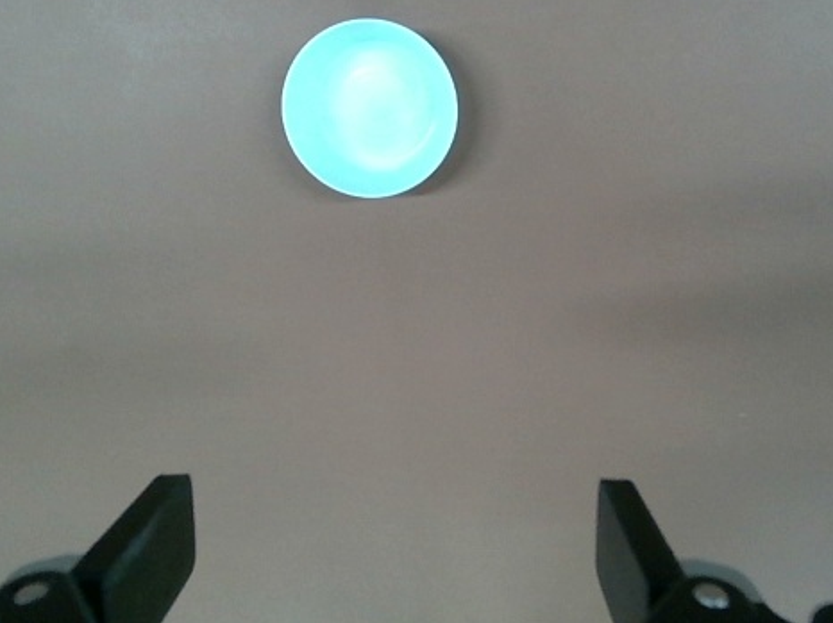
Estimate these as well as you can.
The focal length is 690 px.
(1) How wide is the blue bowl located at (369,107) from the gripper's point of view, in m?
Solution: 0.119 m
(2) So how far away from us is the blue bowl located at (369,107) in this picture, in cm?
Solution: 50.8 cm
